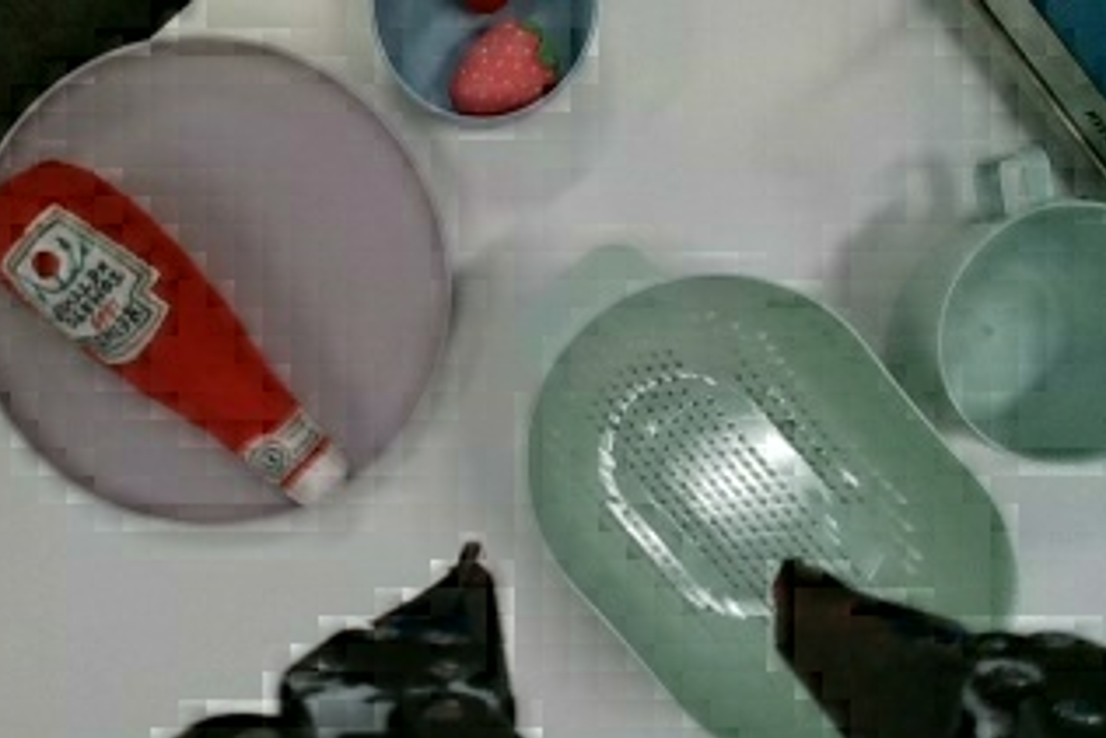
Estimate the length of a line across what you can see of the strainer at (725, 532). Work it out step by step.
Actual size ~ 18.0 cm
Edge pixels: (615, 628), (896, 385)
Apparent size = sqrt((896 - 615)**2 + (628 - 385)**2) = 371 px
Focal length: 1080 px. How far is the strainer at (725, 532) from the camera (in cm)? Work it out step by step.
Depth = focal length * actual size / apparent size = 1080 * 18.0 / 371 = 52.4 cm
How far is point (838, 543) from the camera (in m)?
0.561
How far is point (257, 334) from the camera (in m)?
0.561
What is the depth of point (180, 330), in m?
0.508
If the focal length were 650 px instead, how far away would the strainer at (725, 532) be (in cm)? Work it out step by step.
Depth = focal length * actual size / apparent size = 650 * 18.0 / 371 = 31.5 cm
